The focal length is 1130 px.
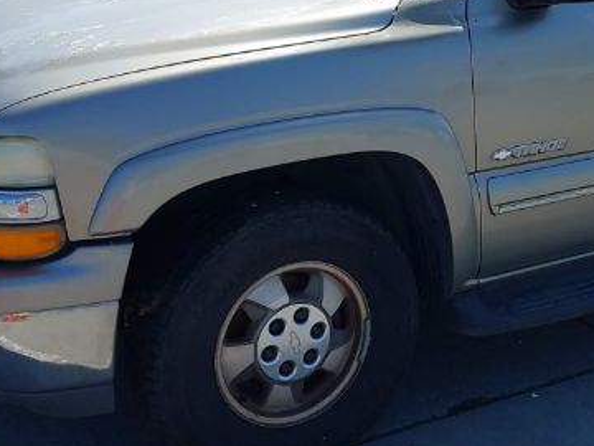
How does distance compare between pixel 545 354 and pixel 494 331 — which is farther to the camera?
pixel 545 354

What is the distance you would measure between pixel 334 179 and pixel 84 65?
2.85ft

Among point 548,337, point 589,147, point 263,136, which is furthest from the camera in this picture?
point 548,337

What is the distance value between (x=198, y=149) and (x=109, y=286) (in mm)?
416

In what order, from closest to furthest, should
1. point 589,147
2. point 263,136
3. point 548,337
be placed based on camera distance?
point 263,136 → point 589,147 → point 548,337

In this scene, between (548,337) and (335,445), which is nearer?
(335,445)

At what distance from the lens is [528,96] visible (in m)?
3.45

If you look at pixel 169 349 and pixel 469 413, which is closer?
pixel 169 349

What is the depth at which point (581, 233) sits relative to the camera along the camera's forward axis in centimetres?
374

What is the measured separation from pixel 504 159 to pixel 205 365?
1.10m

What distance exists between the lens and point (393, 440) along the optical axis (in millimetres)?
3662

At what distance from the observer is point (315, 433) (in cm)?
345

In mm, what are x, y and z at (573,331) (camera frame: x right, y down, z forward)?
(1100, 434, 4449)

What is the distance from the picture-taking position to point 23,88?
2.98m

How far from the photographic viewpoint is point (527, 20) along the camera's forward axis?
3426mm

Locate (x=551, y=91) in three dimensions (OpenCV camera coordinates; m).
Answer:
(0.80, -0.41, 3.49)

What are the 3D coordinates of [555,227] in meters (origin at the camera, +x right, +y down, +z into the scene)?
(0.85, 0.02, 3.66)

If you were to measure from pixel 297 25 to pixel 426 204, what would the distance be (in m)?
0.67

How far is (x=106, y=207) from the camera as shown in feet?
9.65

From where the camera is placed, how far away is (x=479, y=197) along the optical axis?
3.45 meters

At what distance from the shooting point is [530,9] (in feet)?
11.2

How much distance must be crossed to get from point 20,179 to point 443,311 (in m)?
1.41

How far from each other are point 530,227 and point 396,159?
549 millimetres
